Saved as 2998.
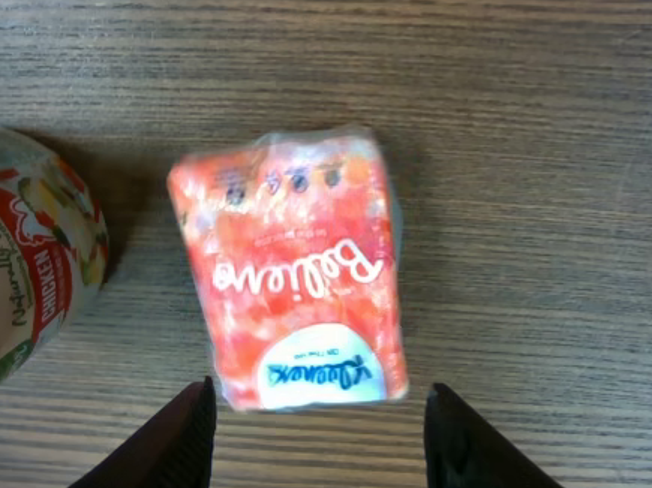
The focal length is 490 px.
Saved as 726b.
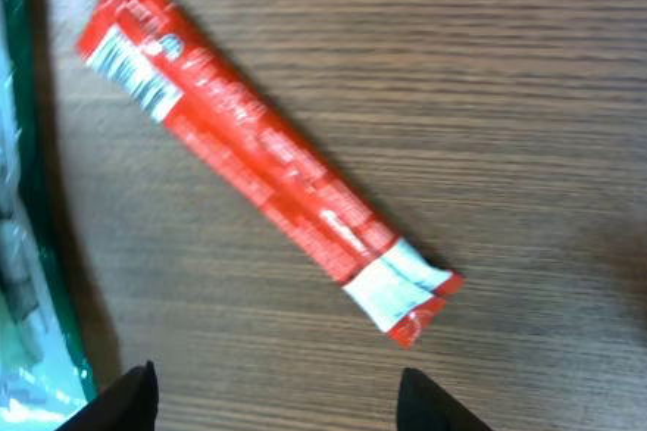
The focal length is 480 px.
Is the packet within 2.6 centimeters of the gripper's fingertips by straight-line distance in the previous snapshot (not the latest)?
nope
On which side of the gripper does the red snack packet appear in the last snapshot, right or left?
left
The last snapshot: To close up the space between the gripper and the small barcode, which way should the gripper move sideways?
left
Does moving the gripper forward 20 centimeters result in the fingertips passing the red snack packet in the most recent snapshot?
yep
